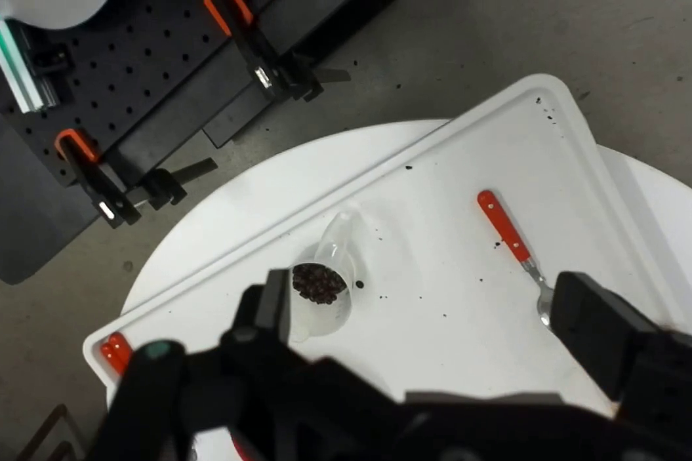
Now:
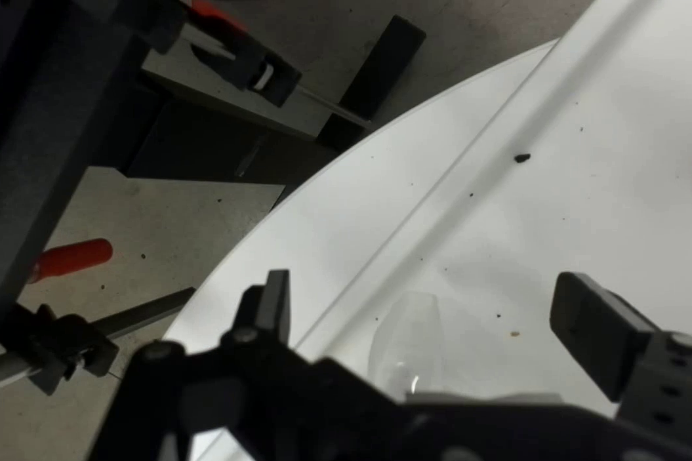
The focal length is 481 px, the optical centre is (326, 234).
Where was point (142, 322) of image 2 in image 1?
[191, 179]
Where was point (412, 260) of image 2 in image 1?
[348, 197]
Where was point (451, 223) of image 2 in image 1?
[370, 186]
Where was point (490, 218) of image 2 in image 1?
[388, 188]
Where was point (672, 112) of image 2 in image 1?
[471, 170]
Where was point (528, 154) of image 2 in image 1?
[412, 167]
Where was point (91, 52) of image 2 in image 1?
[238, 73]
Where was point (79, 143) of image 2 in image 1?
[219, 110]
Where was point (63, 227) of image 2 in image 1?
hidden
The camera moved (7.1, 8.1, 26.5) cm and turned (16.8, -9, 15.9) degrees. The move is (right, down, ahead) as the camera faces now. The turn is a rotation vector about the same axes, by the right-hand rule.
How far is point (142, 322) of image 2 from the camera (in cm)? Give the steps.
Same point in image 1: (191, 179)
Lens distortion: small
With the camera's turn undone = (191, 179) rotated by (-16.8, 9, -15.9) degrees = (277, 348)
Parallax in x = 277 - 142 = 135 px
Pixels from centre = 277 - 326 = -49 px
Depth = (focal length × move right - pixels from centre × move ahead) / parallax = (481 × 7.1 - (-49) × 26.5) / 135 = (3415.1 - (-1298.5)) / 135 = 4713.6 / 135 = 34.9 cm
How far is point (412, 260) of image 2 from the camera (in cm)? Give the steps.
Same point in image 1: (348, 197)
Lens distortion: small
With the camera's turn undone = (348, 197) rotated by (-16.8, 9, -15.9) degrees = (434, 323)
Parallax in y = 323 - 260 = 63 px
Pixels from centre = 323 - 234 = 89 px
Depth = (focal length × move down - pixels from centre × move ahead) / parallax = (481 × 8.1 - 89 × 26.5) / 63 = (3896.1 - 2358.5) / 63 = 1537.6 / 63 = 24.4 cm
